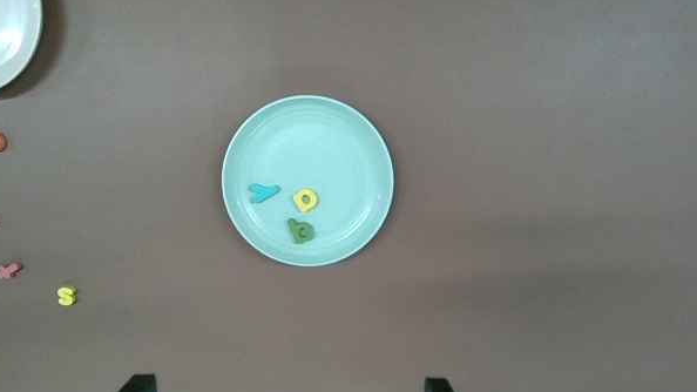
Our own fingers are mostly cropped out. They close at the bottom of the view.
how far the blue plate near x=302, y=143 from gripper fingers 401 millimetres
